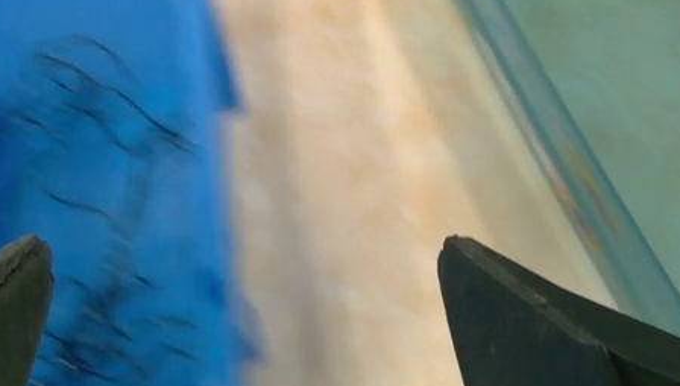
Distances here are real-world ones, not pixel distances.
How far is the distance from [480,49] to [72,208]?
24.3 centimetres

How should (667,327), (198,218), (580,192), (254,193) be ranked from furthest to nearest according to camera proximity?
1. (254,193)
2. (667,327)
3. (580,192)
4. (198,218)

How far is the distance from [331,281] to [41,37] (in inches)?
7.51

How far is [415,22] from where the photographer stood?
0.39 m

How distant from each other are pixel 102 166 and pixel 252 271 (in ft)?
0.34

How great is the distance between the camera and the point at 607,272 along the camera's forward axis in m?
0.32

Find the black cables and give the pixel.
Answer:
(93, 169)

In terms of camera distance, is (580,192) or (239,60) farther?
(239,60)

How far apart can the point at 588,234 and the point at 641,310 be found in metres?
0.04

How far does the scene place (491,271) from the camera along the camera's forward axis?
125 millimetres

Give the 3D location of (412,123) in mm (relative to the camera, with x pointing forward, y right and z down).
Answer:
(360, 38, -38)

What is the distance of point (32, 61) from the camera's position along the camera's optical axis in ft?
1.08

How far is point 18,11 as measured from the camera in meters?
0.30

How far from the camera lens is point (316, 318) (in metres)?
0.32

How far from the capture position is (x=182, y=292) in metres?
0.32

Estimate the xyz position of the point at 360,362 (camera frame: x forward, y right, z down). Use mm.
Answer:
(313, 8, 78)

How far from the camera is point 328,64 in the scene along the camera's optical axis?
1.237 feet

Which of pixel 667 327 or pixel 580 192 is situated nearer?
pixel 580 192
